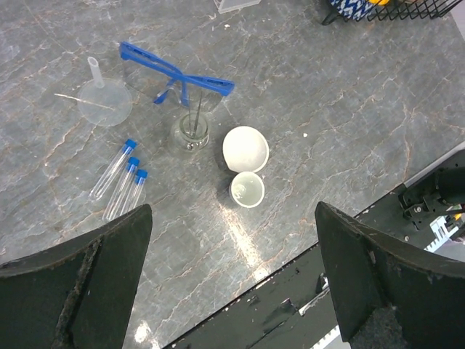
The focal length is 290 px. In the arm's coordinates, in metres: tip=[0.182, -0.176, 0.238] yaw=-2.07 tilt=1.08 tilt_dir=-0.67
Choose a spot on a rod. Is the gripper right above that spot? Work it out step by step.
Rod: pixel (197, 119)
Where the gripper would land: (181, 220)
Error right in the picture ≈ 0.003 m
Error up in the picture ≈ 0.107 m
Picture right, in the arm's axes = (cos(yaw), sin(yaw)) = (cos(-2.07), sin(-2.07)) = (-0.479, -0.878)
Picture up, in the arm's axes = (-sin(yaw), cos(yaw)) = (0.878, -0.479)
Move = error right × picture right + error up × picture up = 0.003 × (-0.479, -0.878) + 0.107 × (0.878, -0.479) = (0.093, -0.054) m
Goal = tip + move = (0.182, -0.176) + (0.093, -0.054) = (0.275, -0.230) m
Length of the move = √(0.093² + (-0.054)²) = 0.108 m
Lined up (within 0.02 m)? 0.108 ≥ 0.02, so no
